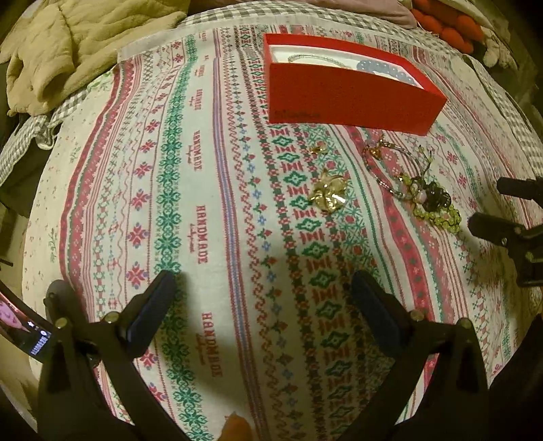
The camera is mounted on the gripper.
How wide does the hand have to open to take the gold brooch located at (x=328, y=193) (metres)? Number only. 0.025
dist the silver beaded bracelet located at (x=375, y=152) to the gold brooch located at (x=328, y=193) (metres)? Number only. 0.069
